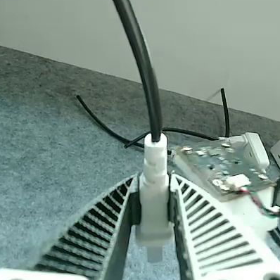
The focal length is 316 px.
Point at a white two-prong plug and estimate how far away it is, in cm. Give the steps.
Pixel: (154, 210)
Edge pixels: (139, 198), (167, 198)
Size in the image = 167 − 139 = 28 px
True size ≈ 1.1 cm
Distance from the camera = focal length × true size ÷ size in the image = 316 × 1.1 ÷ 28 = 12.4 cm
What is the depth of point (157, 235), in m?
0.13
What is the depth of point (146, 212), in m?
0.13
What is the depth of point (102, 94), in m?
0.40
